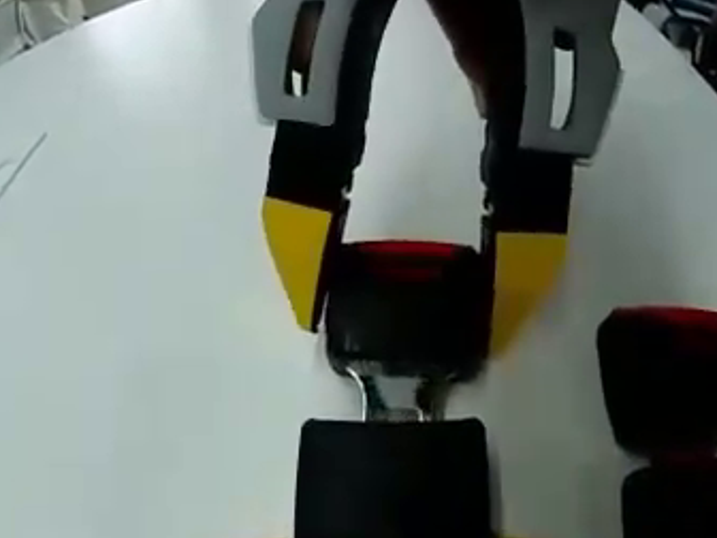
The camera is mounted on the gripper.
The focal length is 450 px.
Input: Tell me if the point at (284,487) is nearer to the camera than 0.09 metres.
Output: nope
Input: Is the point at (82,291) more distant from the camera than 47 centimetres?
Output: nope
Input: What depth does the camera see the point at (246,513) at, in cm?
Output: 13.0 centimetres from the camera.
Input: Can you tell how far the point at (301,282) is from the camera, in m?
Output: 0.145 metres or so.
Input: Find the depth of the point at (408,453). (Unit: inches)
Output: The depth is 4.2 inches.
